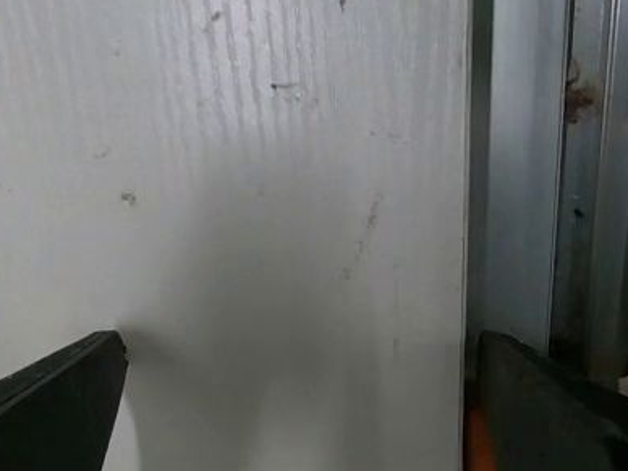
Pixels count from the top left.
### How much further from the lens than the spot at (373, 4) is the spot at (564, 206)? Reply in plain English.
3 centimeters.

### What depth does the camera see the spot at (243, 112) at? Reply in plain English.
I'd say 13 centimeters.

### Estimate, in the real 3D scene, the distance from the spot at (564, 206) to the spot at (602, 130). Reply in plain English.
2 centimeters or so.

### How far is the spot at (191, 7) from where the picture was taken? Reply in plain English.
The spot at (191, 7) sits about 13 centimeters away.

### Find the depth of the spot at (534, 263). Reply in plain English.
I'd estimate 15 centimeters.

### Camera distance of the spot at (300, 416)? Reply in plain English.
15 centimeters from the camera.

### how far is the spot at (191, 7) from the spot at (300, 416) in real life
Reply in plain English.
My estimate is 9 centimeters.

